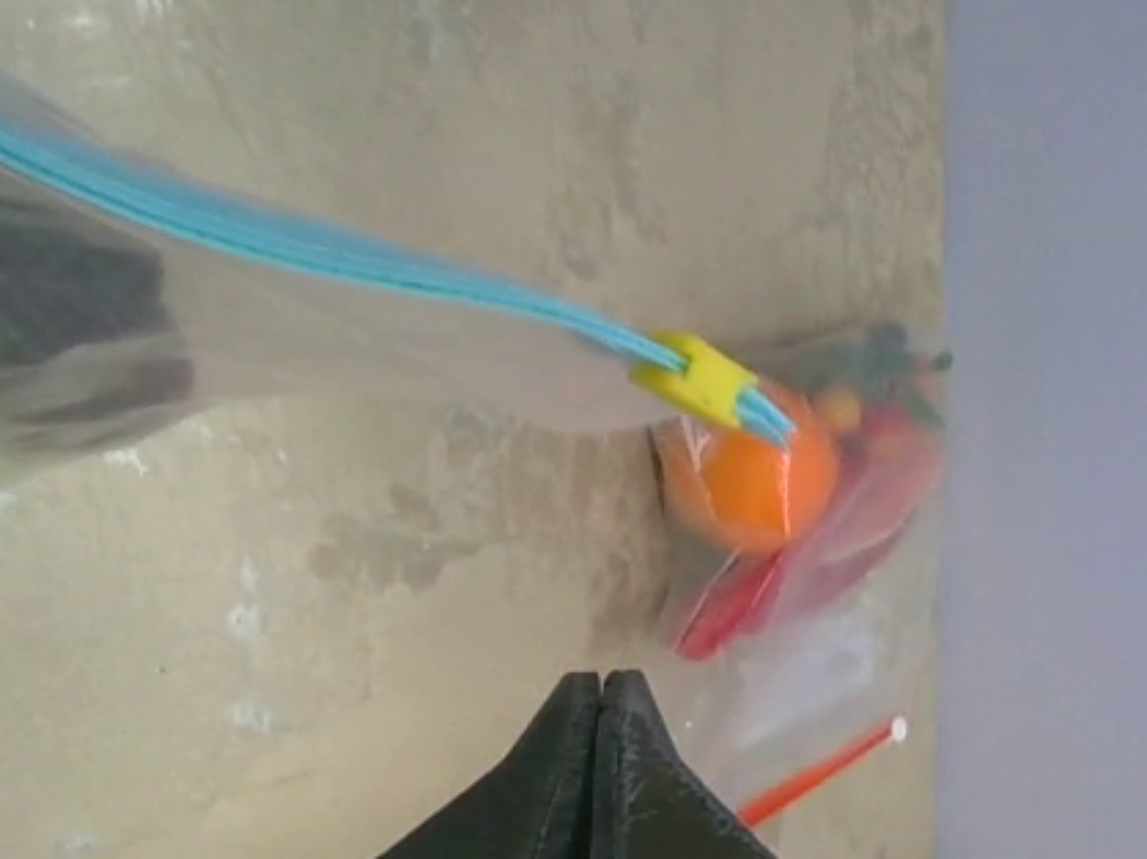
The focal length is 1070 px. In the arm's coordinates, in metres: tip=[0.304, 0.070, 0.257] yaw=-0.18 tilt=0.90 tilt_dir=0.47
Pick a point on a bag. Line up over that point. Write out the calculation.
Bag: at (802, 542)
Spot straight below the gripper: (30, 398)
Gap right in the image ≈ 0.299 m
Gap up in the image ≈ -0.109 m
Image right, in the arm's axes = (cos(yaw), sin(yaw)) = (cos(-0.18), sin(-0.18)) = (0.984, -0.179)
Image up, in the arm's axes = (-sin(yaw), cos(yaw)) = (0.179, 0.984)
Move = gap right * image right + gap up * image up = 0.299 * (0.984, -0.179) + (-0.109) * (0.179, 0.984) = (0.275, -0.161) m
New position = tip + move = (0.304, 0.070) + (0.275, -0.161) = (0.579, -0.091) m
Length of the move = sqrt(0.275^2 + (-0.161)^2) = 0.319 m
Lined up before moving (within 0.02 m)? 0.319 >= 0.02, so no
